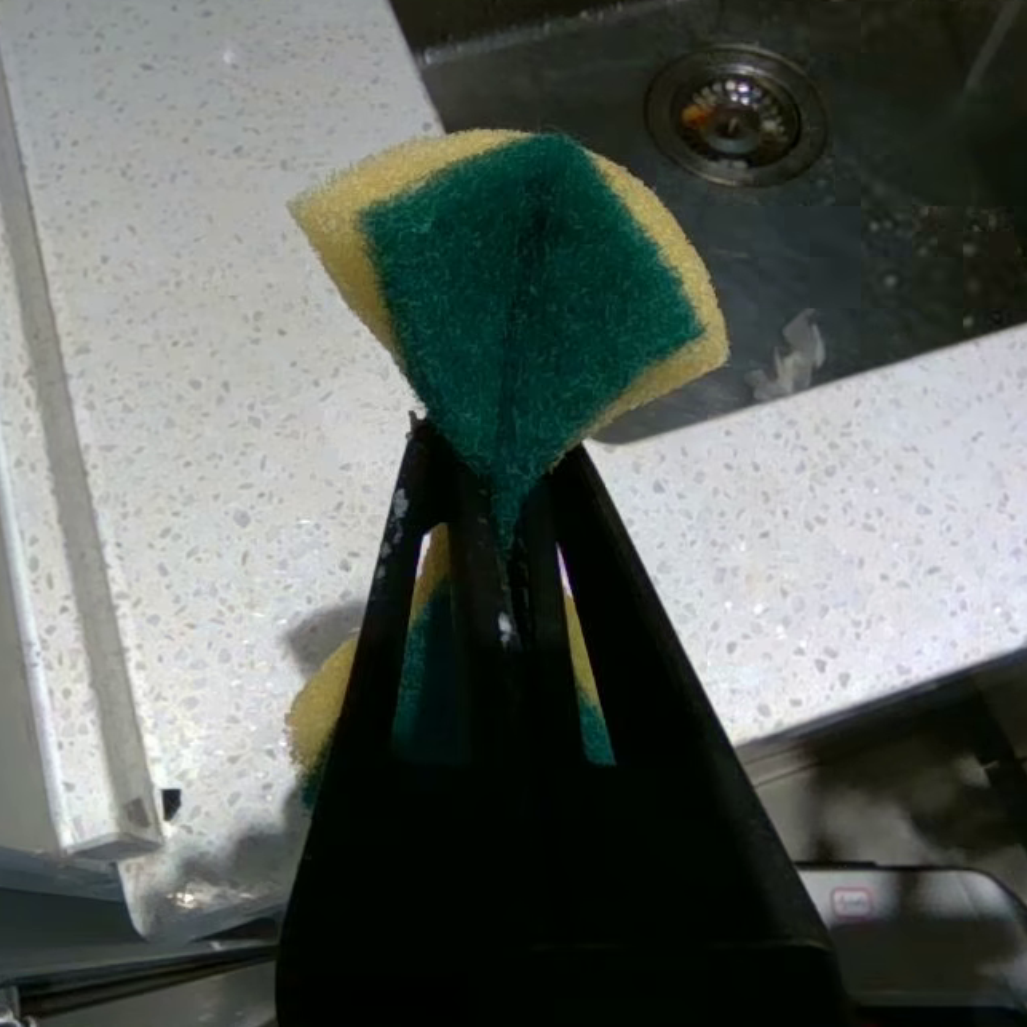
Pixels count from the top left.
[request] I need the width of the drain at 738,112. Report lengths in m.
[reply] Approximately 0.112 metres.
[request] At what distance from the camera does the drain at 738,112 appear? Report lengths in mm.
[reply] That's 654 millimetres.
